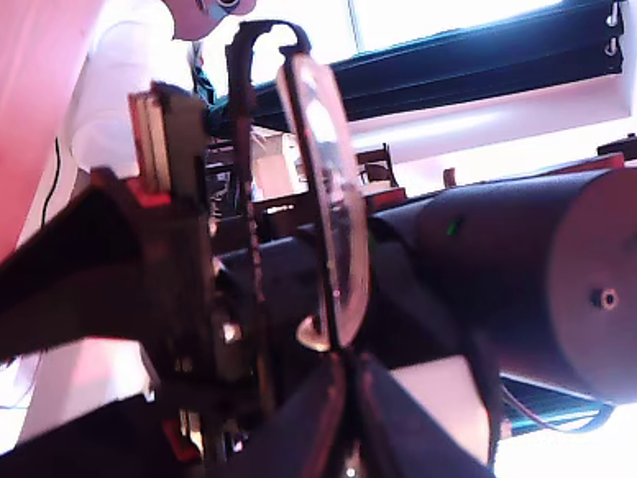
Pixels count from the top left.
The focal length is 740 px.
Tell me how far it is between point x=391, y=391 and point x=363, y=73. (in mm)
about 4285 millimetres
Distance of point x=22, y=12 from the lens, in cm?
about 40.5 centimetres
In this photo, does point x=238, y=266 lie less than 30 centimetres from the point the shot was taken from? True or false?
true
